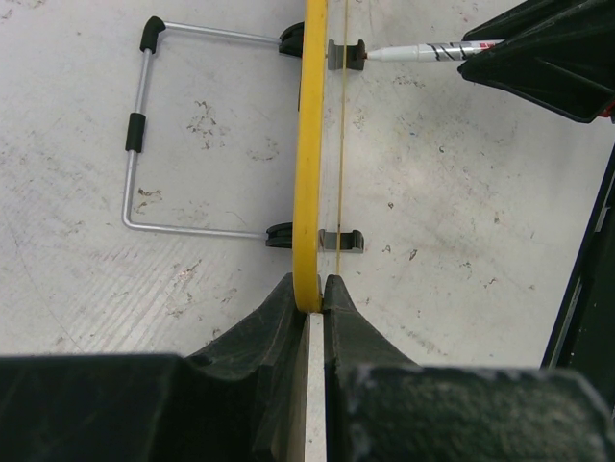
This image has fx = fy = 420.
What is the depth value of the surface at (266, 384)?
6.2cm
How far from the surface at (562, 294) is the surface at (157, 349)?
35.5cm
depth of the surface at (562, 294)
37.8cm
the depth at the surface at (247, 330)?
9.3cm
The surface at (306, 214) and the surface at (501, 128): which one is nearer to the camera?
the surface at (306, 214)
